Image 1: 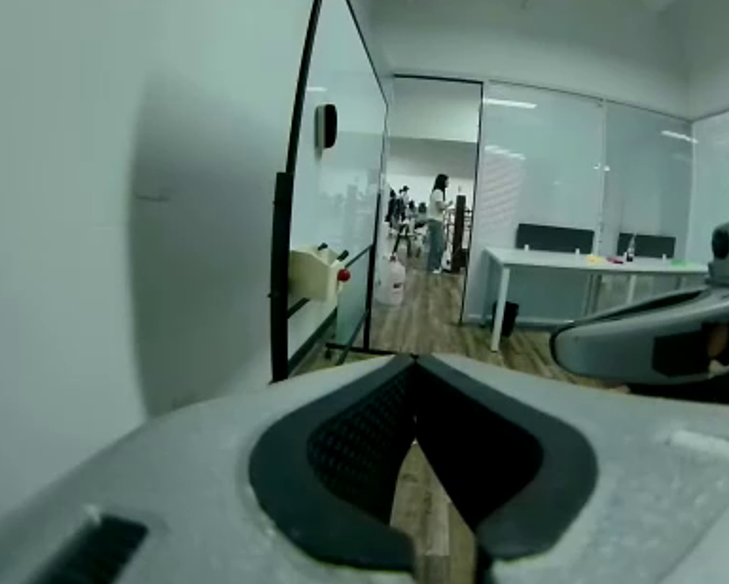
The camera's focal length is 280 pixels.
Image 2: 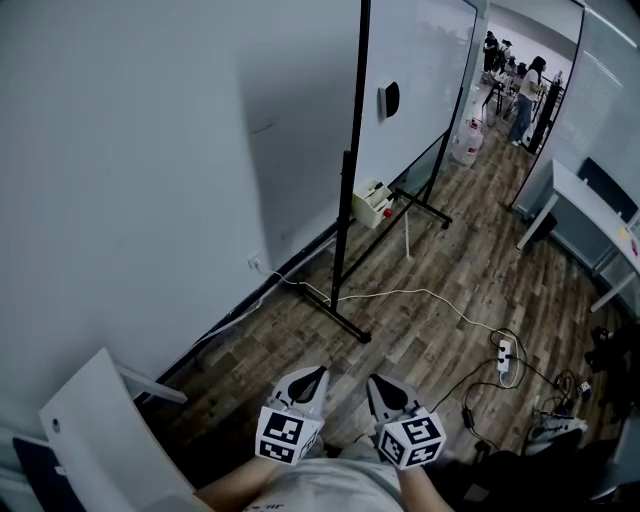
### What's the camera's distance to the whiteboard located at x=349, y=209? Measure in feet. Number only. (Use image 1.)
3.5

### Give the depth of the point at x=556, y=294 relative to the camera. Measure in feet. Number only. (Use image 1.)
7.7

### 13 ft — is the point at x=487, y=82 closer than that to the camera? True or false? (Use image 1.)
True.

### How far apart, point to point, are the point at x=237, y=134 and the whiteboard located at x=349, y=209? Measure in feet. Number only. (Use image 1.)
1.7

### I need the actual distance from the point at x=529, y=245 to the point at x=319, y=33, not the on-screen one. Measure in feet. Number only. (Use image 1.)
8.0

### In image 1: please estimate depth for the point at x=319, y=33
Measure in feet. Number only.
1.6

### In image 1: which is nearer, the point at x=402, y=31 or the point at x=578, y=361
point at x=578, y=361

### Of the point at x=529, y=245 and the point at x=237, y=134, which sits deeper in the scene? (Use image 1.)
point at x=529, y=245

